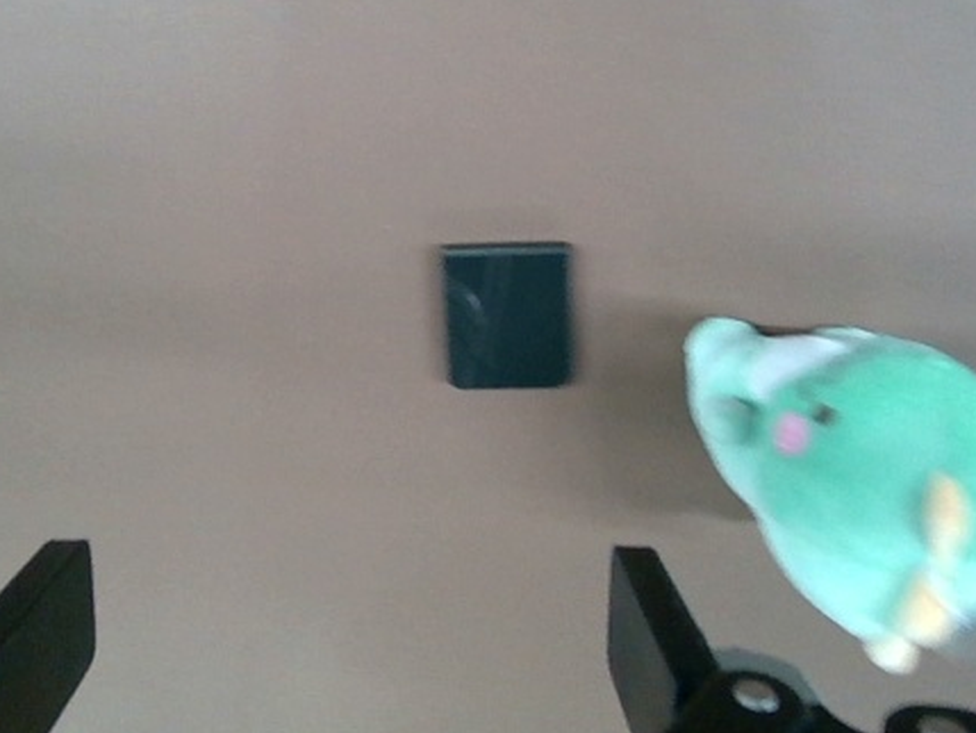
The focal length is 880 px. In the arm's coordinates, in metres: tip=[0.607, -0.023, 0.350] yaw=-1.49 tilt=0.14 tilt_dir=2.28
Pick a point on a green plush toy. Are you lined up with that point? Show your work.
Green plush toy: pixel (865, 486)
Where the gripper would land: (461, 230)
Offset right in the picture ≈ 0.164 m
Offset up in the picture ≈ -0.066 m
Picture right, in the arm's axes = (cos(yaw), sin(yaw)) = (cos(-1.49), sin(-1.49)) = (0.081, -0.997)
Picture up, in the arm's axes = (-sin(yaw), cos(yaw)) = (0.997, 0.081)
Move = offset right × picture right + offset up × picture up = 0.164 × (0.081, -0.997) + (-0.066) × (0.997, 0.081) = (-0.053, -0.169) m
Goal = tip + move = (0.607, -0.023) + (-0.053, -0.169) = (0.554, -0.192) m
Length of the move = √((-0.053)² + (-0.169)²) = 0.177 m
Lined up (within 0.02 m)? 0.177 ≥ 0.02, so no
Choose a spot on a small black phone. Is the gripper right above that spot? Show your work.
Small black phone: pixel (508, 313)
Where the gripper would land: (461, 230)
Offset right in the picture ≈ 0.027 m
Offset up in the picture ≈ -0.047 m
Picture right, in the arm's axes = (cos(yaw), sin(yaw)) = (cos(-1.49), sin(-1.49)) = (0.081, -0.997)
Picture up, in the arm's axes = (-sin(yaw), cos(yaw)) = (0.997, 0.081)
Move = offset right × picture right + offset up × picture up = 0.027 × (0.081, -0.997) + (-0.047) × (0.997, 0.081) = (-0.045, -0.031) m
Goal = tip + move = (0.607, -0.023) + (-0.045, -0.031) = (0.562, -0.054) m
Length of the move = √((-0.045)² + (-0.031)²) = 0.055 m
Lined up (within 0.02 m)? 0.055 ≥ 0.02, so no
